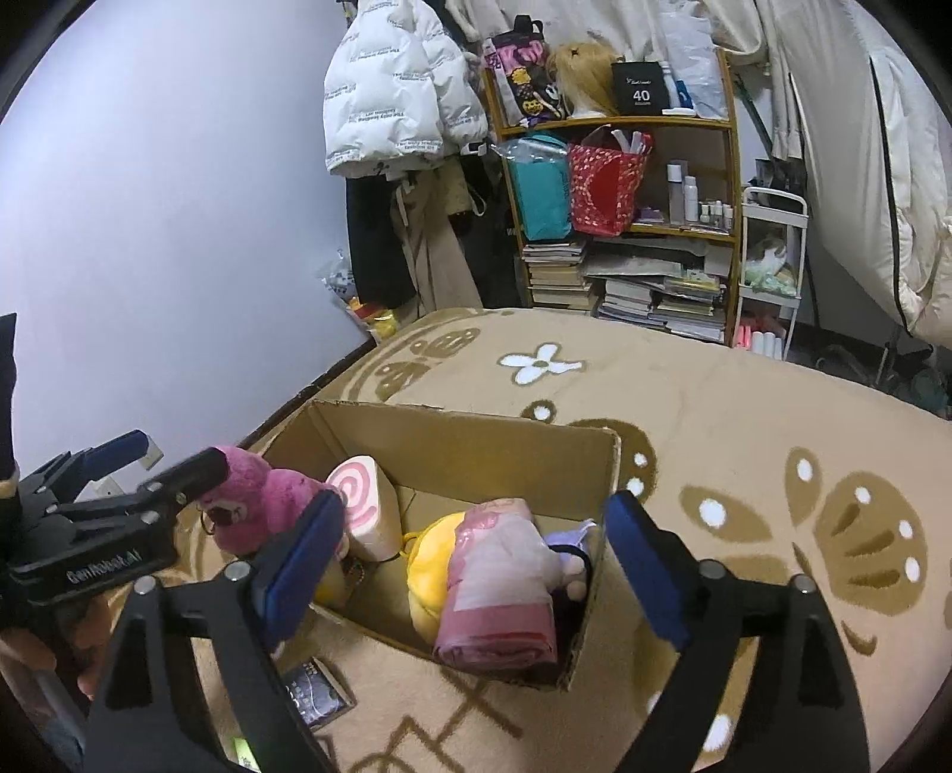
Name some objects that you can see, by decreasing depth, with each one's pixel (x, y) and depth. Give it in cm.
- teal bag: [541, 185], 89.2 cm
- red patterned bag: [605, 179], 78.2 cm
- cardboard box: [439, 463], 28.0 cm
- pink swirl roll toy: [373, 526], 24.6 cm
- yellow plush toy: [428, 559], 23.6 cm
- pink plastic-wrapped roll: [497, 615], 12.9 cm

